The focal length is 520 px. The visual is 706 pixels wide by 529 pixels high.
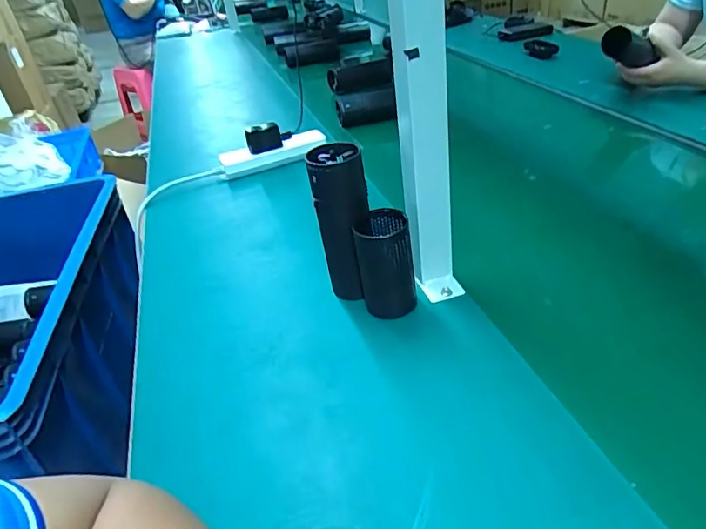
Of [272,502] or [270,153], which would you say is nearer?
[272,502]

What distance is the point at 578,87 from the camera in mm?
1109

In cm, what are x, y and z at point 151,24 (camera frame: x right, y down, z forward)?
(-92.3, -110.3, 244.5)

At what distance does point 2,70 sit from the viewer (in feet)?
6.898

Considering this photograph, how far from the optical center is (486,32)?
1533mm

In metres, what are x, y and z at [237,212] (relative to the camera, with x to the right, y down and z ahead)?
(-0.170, -0.077, 0.780)

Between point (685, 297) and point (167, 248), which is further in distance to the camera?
point (685, 297)

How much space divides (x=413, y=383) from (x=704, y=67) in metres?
0.878

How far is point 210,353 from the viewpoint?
20.94 inches

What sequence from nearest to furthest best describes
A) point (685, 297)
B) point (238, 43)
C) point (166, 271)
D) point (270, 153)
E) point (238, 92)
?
point (166, 271) < point (270, 153) < point (685, 297) < point (238, 92) < point (238, 43)

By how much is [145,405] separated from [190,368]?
5.2cm

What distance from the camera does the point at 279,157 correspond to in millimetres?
900

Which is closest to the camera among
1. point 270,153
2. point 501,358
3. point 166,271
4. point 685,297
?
point 501,358

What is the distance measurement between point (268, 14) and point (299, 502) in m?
2.188

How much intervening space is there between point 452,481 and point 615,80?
3.197 feet

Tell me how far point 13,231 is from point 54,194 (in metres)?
0.113

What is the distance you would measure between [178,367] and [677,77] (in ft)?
3.265

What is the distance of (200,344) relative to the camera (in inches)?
21.59

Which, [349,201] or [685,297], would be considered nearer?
[349,201]

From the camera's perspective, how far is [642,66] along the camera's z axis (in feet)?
3.011

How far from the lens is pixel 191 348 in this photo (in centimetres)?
54.4

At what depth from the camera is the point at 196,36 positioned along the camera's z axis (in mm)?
2147

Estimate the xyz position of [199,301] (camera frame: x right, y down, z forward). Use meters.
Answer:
(-0.177, 0.043, 0.613)
